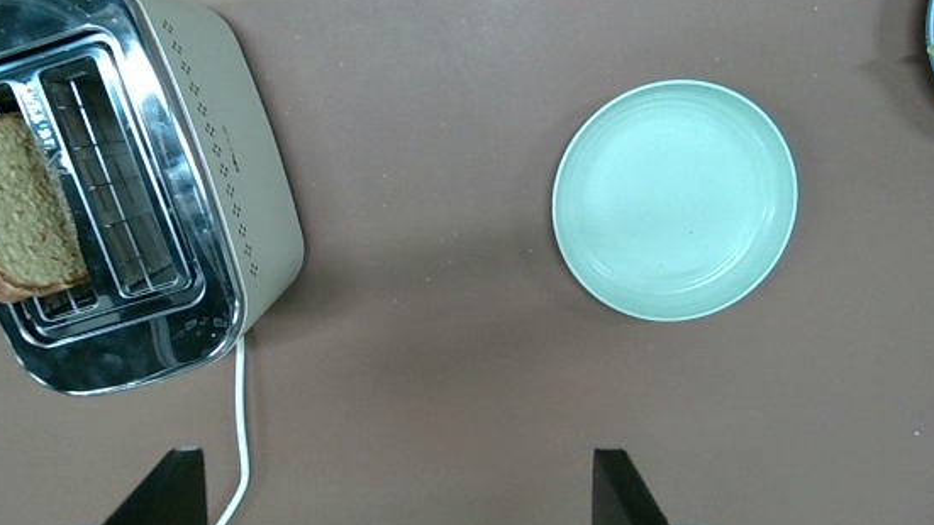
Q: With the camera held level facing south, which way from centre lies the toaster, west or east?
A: east
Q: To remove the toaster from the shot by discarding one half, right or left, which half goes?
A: left
